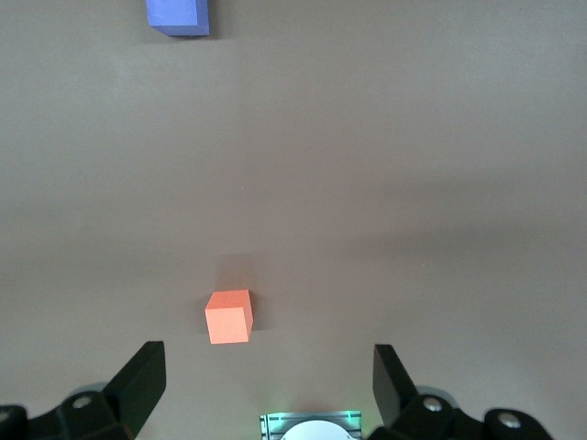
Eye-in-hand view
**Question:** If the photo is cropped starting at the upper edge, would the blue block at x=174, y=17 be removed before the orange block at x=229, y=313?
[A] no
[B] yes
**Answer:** B

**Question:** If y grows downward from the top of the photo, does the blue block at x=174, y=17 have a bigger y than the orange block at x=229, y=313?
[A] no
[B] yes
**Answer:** A

